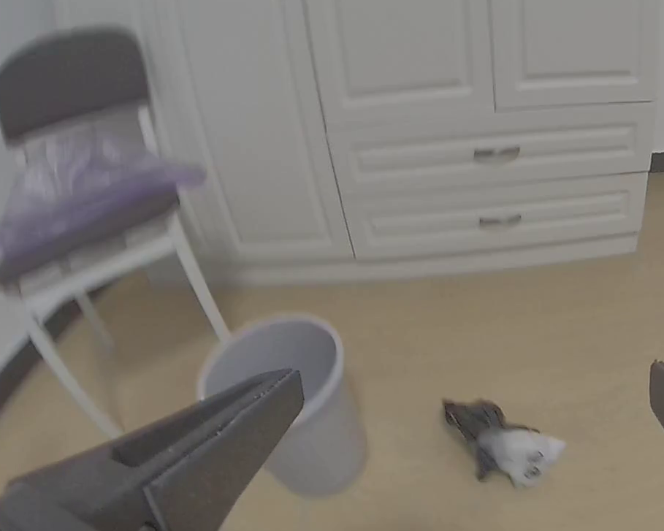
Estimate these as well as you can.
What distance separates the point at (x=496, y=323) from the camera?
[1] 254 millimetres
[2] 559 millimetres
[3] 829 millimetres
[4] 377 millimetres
3
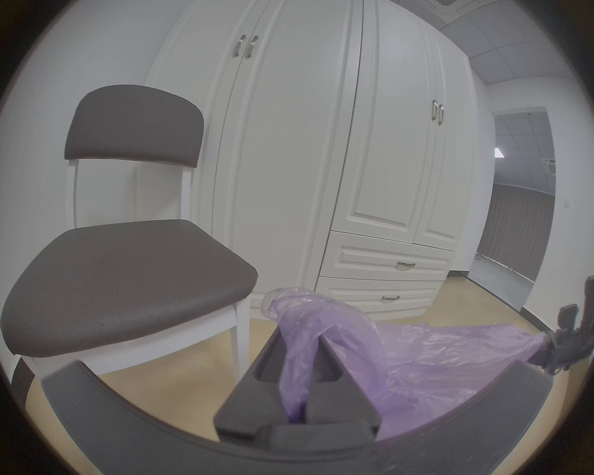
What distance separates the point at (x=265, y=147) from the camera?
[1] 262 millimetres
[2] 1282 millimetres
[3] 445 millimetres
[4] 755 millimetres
3
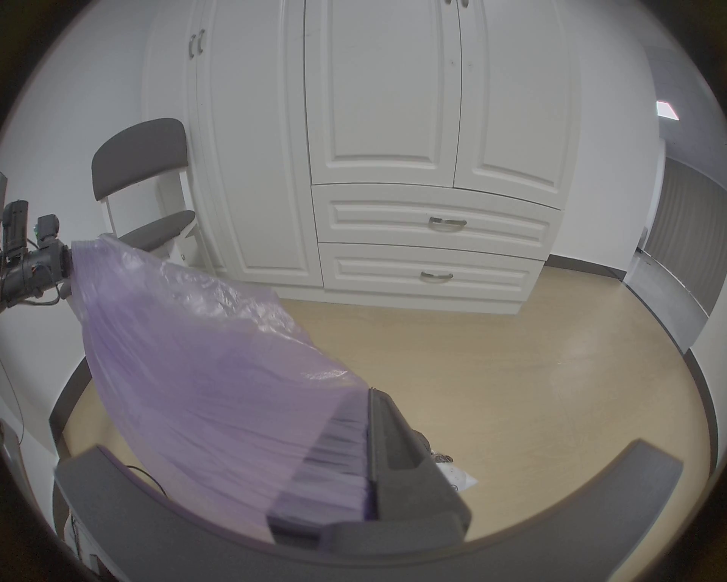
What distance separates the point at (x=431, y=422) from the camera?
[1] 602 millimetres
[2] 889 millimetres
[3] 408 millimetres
3
